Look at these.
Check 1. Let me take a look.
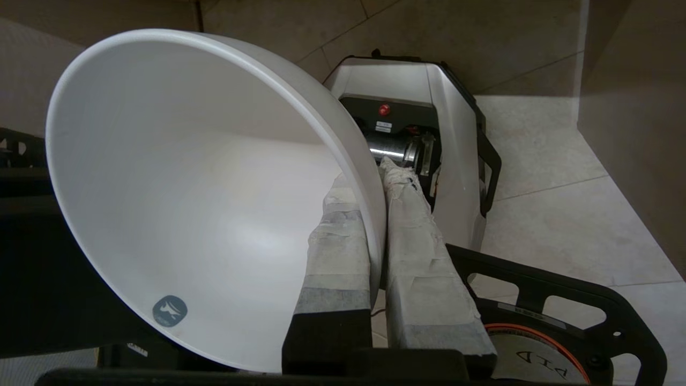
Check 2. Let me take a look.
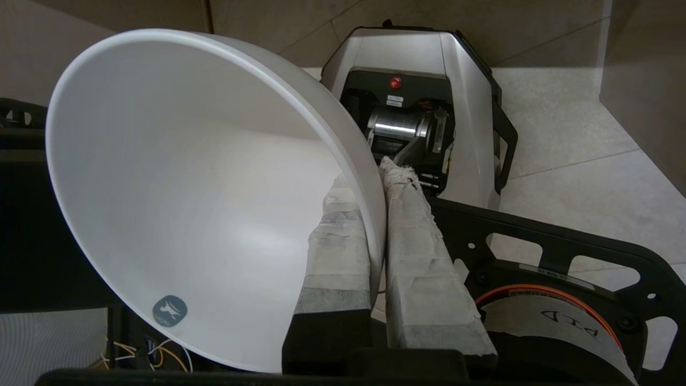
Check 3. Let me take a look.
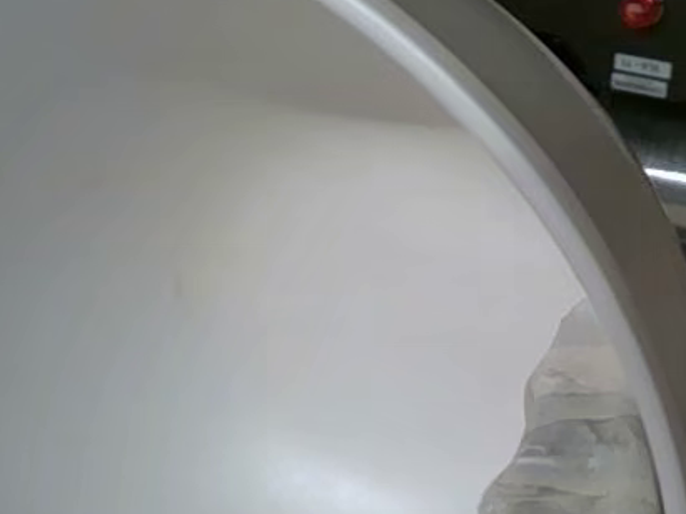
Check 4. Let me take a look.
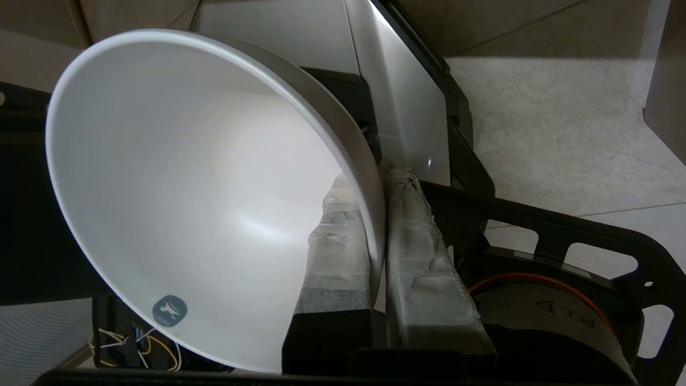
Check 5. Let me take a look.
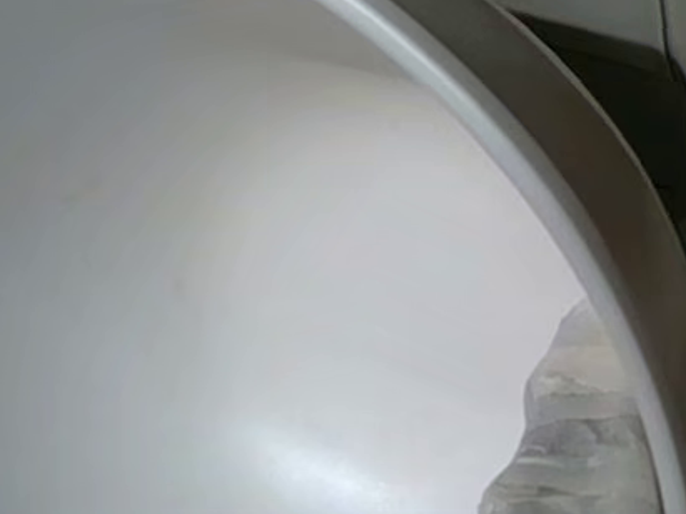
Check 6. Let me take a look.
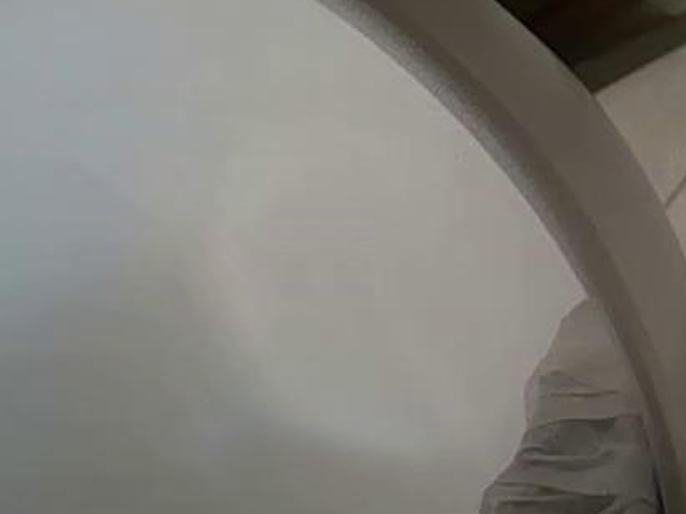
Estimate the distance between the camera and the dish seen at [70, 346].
Approximately 14.6 centimetres.
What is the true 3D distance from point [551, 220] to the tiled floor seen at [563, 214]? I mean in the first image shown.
Approximately 3.7 centimetres.
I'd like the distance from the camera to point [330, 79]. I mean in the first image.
Approximately 92.4 centimetres.
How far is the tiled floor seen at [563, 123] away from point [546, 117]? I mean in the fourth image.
Approximately 2.6 centimetres.
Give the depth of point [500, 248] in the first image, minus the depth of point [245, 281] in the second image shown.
99.5 centimetres.
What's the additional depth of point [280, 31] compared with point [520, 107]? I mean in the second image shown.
Approximately 25.8 centimetres.
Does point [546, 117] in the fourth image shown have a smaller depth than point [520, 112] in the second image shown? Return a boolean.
True
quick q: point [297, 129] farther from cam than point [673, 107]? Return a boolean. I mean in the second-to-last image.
False
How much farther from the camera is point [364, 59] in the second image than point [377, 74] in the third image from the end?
45.2 centimetres.
